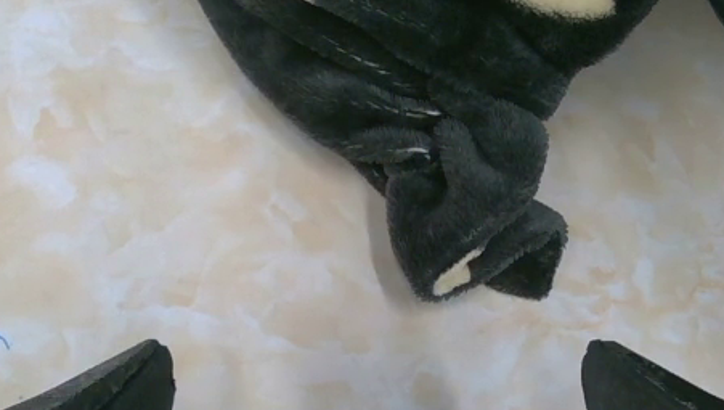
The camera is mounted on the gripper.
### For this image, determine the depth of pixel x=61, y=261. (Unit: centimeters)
22.2 centimeters

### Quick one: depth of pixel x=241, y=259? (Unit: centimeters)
22.9 centimeters

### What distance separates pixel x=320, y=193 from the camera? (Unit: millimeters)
247 millimeters

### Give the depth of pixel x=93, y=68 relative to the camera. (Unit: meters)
0.266 meters

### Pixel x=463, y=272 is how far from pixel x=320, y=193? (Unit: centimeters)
6.2 centimeters

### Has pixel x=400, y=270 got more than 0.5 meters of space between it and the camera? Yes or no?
no

